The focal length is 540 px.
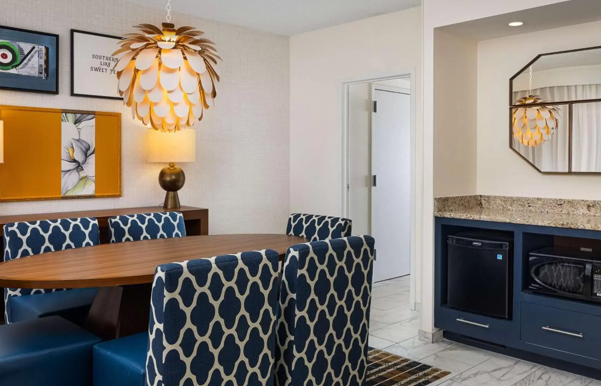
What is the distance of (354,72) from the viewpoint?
4943 mm

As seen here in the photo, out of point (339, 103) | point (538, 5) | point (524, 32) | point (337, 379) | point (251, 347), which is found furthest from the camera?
point (339, 103)

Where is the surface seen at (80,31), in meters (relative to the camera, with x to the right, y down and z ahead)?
(-1.68, -1.24, 4.17)

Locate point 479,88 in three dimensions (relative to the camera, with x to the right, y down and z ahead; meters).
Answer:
(1.40, -0.82, 4.11)

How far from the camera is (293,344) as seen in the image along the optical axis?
2.29m

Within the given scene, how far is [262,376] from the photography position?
2.18 metres

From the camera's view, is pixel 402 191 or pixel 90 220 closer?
pixel 90 220

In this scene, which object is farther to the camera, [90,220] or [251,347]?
[90,220]

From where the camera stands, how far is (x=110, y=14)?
4345 mm

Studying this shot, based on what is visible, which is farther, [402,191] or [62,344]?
[402,191]

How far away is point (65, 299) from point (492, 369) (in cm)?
256

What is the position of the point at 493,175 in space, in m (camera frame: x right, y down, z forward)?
(1.48, -0.13, 4.04)

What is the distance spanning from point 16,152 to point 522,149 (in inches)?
143

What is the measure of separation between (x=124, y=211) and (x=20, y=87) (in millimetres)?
1147

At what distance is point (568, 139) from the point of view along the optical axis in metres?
3.60

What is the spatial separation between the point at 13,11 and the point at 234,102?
1.92 meters

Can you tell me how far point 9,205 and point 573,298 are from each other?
3803mm

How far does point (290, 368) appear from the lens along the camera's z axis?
7.57ft

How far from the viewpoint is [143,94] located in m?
2.79

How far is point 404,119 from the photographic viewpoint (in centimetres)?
579

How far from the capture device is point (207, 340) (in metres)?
1.96

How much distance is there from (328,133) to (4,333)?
3.38 meters

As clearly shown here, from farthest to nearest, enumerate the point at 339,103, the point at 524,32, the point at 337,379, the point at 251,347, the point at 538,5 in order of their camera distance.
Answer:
the point at 339,103 → the point at 524,32 → the point at 538,5 → the point at 337,379 → the point at 251,347
